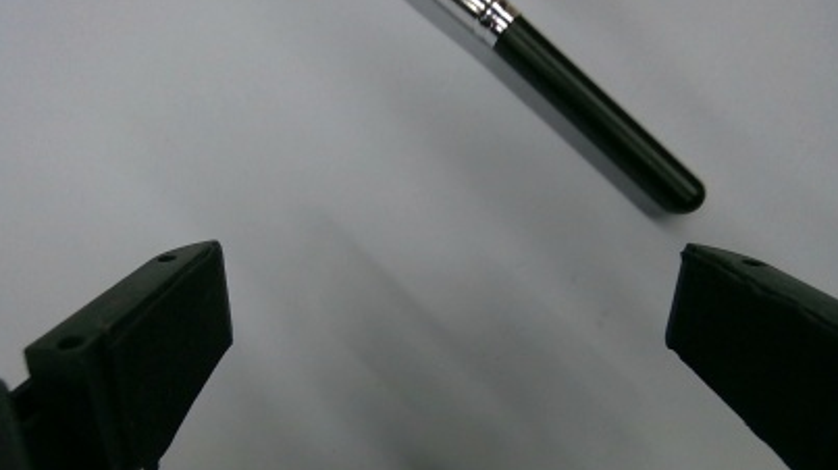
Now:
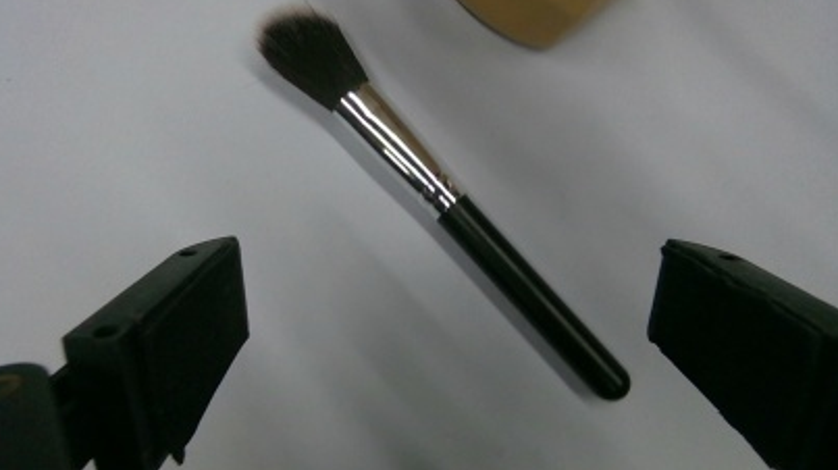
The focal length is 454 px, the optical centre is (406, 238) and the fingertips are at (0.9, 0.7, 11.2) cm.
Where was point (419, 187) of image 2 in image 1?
[473, 13]
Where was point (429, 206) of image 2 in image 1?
[485, 32]
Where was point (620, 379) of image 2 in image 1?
[695, 189]
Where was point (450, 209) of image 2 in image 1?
[506, 29]
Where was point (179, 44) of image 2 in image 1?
out of view
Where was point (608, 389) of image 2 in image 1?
[680, 199]
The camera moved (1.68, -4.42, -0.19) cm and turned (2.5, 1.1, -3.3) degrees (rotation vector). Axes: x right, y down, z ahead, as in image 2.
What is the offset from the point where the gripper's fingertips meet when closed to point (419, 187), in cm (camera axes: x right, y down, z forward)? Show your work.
Same point in image 1: (473, 13)
Lens distortion: small
With the camera's turn undone = (473, 13) rotated by (-2.5, -1.1, 3.3) degrees = (475, 42)
Shift in y = 42 - 187 = -145 px
Pixels from centre = 42 - 238 = -196 px
Depth = (focal length · move down - pixels from centre · move ahead) / shift = (454 · (-4.42) - (-196) · (-0.19)) / (-145) = (-2006.68 - 37.24) / (-145) = -2043.92 / (-145) = 14.1 cm
Right of the camera = (x - centre x) · depth / focal length = (419 - 406) · 14.1 / 454 = 0.4 cm
Down from the camera = (y - centre y) · depth / focal length = (187 - 238) · 14.1 / 454 = -1.6 cm
From the fingertips = (right, down, depth) - fingertips = (0.4, -1.6, 14.1) - (0.9, 0.7, 11.2) = (-0.5, -2.3, 2.9) cm
Between the fingers? no
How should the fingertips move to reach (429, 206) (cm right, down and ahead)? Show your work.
Same point in image 1: (485, 32)
Lens distortion: small
With the camera's turn undone = (485, 32) rotated by (-2.5, -1.1, 3.3) degrees = (486, 61)
Shift in y = 61 - 206 = -145 px
Pixels from centre = 61 - 238 = -177 px
Depth = (focal length · move down - pixels from centre · move ahead) / shift = (454 · (-4.42) - (-177) · (-0.19)) / (-145) = (-2006.68 - 33.63) / (-145) = -2040.31 / (-145) = 14.1 cm
Right of the camera = (x - centre x) · depth / focal length = (429 - 406) · 14.1 / 454 = 0.7 cm
Down from the camera = (y - centre y) · depth / focal length = (206 - 238) · 14.1 / 454 = -1.0 cm
From the fingertips = (right, down, depth) - fingertips = (0.7, -1.0, 14.1) - (0.9, 0.7, 11.2) = (-0.2, -1.7, 2.9) cm
Between the fingers? no
